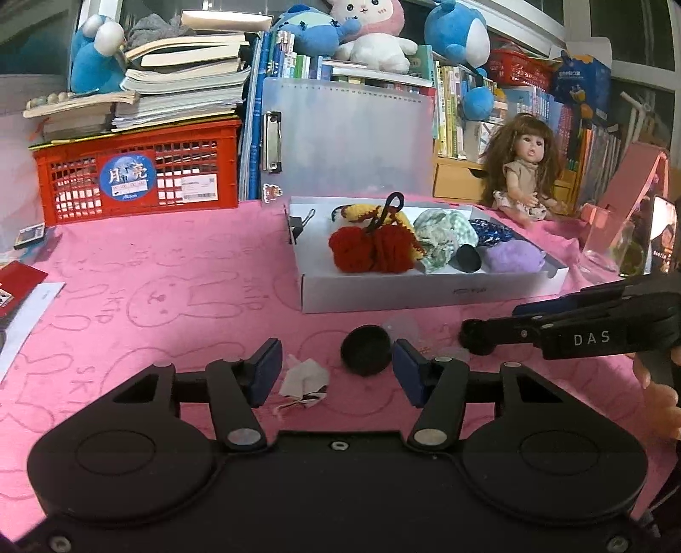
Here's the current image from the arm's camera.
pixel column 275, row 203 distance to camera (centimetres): 48.9
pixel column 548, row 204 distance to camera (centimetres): 59.3
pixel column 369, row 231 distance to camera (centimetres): 30.5
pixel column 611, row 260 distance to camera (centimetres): 35.8
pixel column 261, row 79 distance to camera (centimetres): 43.2
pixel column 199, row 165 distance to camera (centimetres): 44.7
